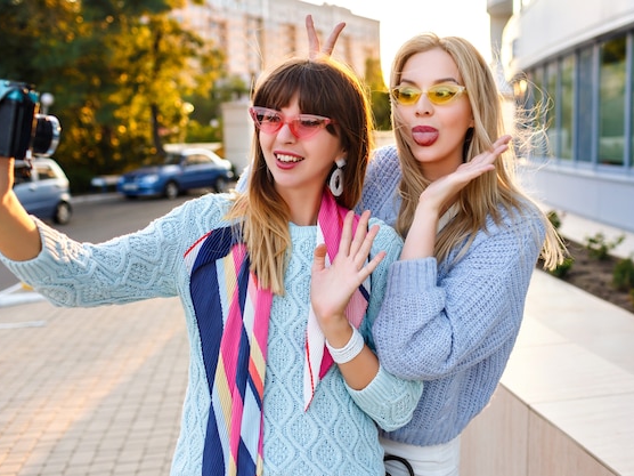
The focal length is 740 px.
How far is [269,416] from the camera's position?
171 centimetres

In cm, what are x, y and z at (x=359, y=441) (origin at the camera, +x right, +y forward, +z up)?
(10, 177, -49)

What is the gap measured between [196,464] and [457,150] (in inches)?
45.1

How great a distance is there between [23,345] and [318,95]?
6.38m

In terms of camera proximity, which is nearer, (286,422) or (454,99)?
(286,422)

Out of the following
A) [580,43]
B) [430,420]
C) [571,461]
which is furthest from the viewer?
[580,43]

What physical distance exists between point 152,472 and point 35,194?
1355 centimetres

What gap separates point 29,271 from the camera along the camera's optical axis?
1570 mm

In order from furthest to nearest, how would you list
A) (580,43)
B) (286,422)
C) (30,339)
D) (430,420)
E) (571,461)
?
(580,43), (30,339), (571,461), (430,420), (286,422)

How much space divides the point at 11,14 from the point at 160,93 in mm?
6073

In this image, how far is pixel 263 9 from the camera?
52.4 m

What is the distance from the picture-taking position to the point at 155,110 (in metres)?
29.1

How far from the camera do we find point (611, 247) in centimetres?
890

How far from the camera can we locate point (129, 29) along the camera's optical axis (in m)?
23.8

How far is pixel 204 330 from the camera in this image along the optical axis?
1761mm

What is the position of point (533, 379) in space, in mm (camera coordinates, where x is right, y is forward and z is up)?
(1005, 3422, -658)

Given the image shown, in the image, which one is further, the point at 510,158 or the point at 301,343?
the point at 510,158

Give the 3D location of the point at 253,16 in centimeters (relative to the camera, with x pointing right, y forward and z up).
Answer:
(-616, 7179, 2154)

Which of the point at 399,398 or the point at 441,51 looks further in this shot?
the point at 441,51

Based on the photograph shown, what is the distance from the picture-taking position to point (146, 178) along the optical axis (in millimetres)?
23644

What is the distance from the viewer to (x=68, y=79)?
78.0 ft

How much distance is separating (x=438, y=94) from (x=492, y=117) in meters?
0.17

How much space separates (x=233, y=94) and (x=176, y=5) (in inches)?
1466
